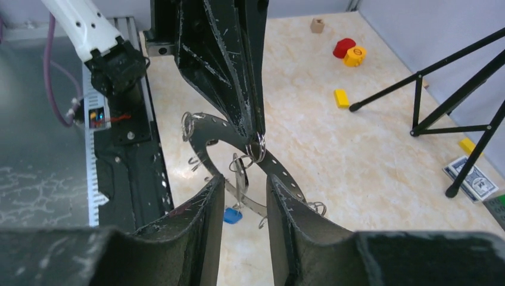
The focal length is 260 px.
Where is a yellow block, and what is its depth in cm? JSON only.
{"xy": [340, 96], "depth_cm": 62.7}
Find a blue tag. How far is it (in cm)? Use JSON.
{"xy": [232, 217], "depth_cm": 44.7}
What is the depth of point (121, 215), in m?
0.423
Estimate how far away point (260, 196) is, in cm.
47.9
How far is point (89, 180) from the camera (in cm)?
44.6
